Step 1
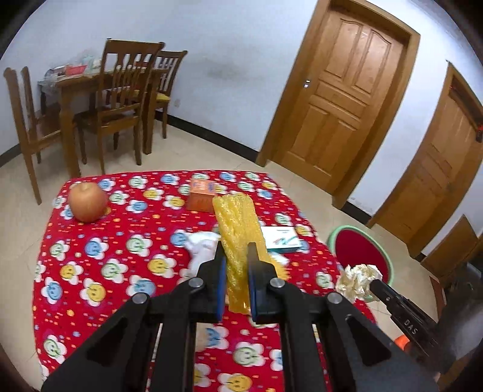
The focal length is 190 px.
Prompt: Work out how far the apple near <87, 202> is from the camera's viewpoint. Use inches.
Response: about 8.7 in

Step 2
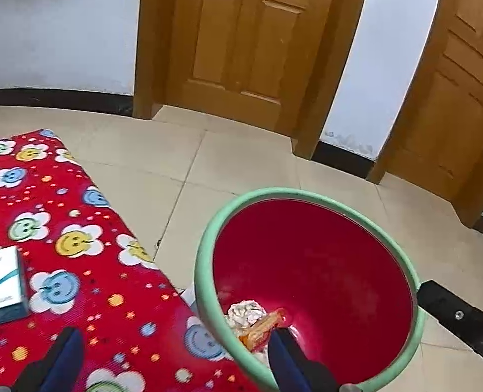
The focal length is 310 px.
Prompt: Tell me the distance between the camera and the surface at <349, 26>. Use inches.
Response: about 47.1 in

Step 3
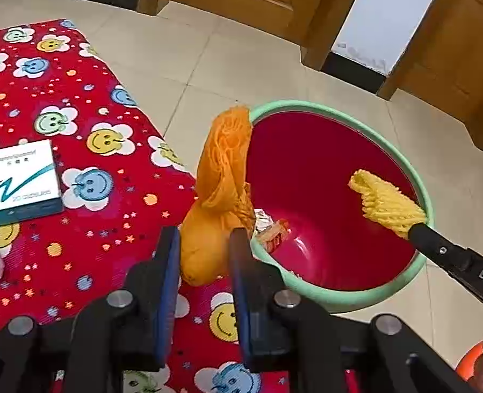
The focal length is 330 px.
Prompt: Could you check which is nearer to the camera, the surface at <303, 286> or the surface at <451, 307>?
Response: the surface at <303, 286>

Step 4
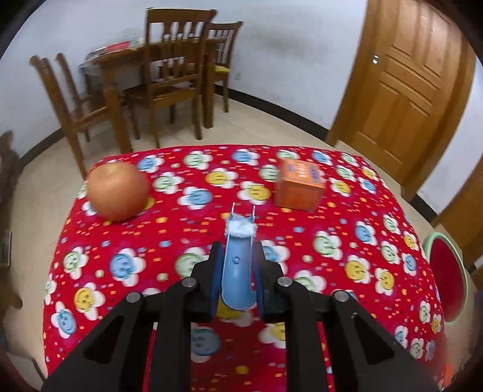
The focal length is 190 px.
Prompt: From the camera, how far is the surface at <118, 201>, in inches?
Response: about 6.4 in

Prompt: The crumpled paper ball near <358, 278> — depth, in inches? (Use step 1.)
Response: about 7.2 in

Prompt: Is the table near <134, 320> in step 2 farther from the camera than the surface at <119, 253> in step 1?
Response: no

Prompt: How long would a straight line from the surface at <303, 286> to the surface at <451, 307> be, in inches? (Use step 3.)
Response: about 42.0 in

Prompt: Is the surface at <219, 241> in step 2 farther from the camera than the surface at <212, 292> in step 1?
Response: yes

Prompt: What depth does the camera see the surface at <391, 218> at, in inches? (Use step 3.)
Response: about 9.7 in

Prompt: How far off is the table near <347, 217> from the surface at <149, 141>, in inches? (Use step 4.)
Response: about 54.7 in

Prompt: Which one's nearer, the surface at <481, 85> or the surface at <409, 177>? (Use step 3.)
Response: the surface at <409, 177>

